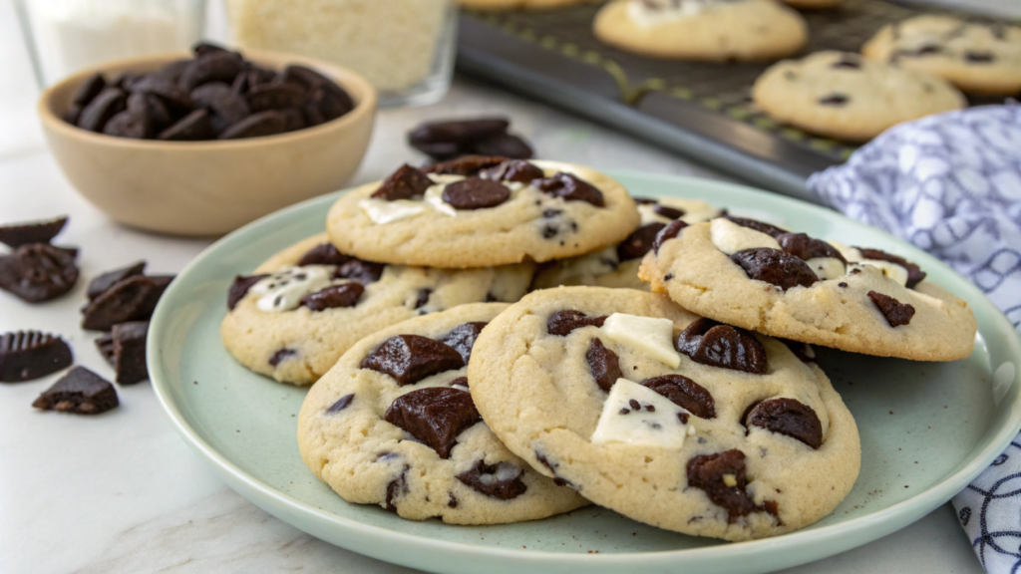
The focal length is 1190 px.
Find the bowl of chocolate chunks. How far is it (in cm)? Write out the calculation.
Location: (207, 136)
Endpoints: (48, 142), (370, 127)
Size in the image = √((370 − 48)² + (142 − 127)²) = 322 px
True size ≈ 10.8 cm
Distance = focal length × true size / size in the image = 1190 × 10.8 / 322 = 39.9 cm
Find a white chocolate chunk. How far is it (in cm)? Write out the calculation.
Location: (640, 419)
Endpoints: (602, 411), (692, 427)
Size in the image = √((692 − 602)² + (427 − 411)²) = 91 px
True size ≈ 1.9 cm
Distance = focal length × true size / size in the image = 1190 × 1.9 / 91 = 24.8 cm
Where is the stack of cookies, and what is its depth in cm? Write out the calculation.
Location: (575, 351)
Endpoints: (222, 325), (963, 356)
Size in the image = √((963 − 222)² + (356 − 325)²) = 742 px
True size ≈ 16.9 cm
Distance = focal length × true size / size in the image = 1190 × 16.9 / 742 = 27.1 cm
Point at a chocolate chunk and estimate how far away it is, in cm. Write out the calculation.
Location: (413, 359)
Endpoints: (362, 361), (461, 358)
Size in the image = √((461 − 362)² + (361 − 358)²) = 99 px
True size ≈ 2.3 cm
Distance = focal length × true size / size in the image = 1190 × 2.3 / 99 = 27.6 cm
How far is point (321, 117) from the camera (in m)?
0.414
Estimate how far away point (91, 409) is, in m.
0.308
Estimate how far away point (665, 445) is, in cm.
24.2
